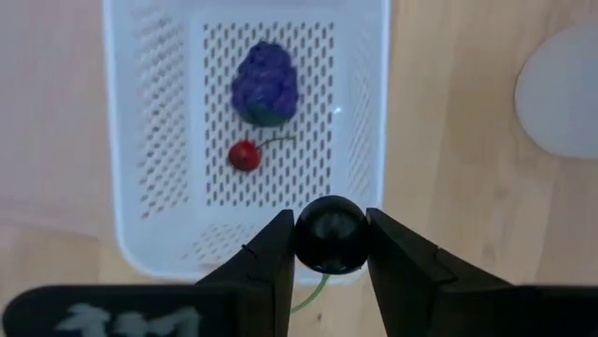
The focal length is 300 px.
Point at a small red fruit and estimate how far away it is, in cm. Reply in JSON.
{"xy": [245, 156], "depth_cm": 23.4}
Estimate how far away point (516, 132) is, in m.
0.242
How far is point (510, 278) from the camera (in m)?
0.257
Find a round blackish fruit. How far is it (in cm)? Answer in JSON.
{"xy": [330, 226], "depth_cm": 9.6}
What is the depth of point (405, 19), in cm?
23.6
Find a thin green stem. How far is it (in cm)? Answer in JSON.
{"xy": [318, 290], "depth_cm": 24.1}
